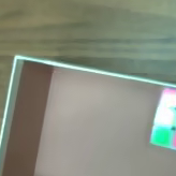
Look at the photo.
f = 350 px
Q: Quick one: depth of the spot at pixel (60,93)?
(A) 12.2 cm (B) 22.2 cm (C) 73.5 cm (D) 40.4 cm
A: (D)
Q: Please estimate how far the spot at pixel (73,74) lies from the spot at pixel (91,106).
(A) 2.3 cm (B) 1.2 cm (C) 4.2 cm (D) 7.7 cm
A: (C)
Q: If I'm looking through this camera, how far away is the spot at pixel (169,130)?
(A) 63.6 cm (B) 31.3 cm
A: (B)
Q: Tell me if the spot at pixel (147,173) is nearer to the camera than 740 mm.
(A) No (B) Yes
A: (B)
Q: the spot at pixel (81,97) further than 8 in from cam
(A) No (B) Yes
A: (B)
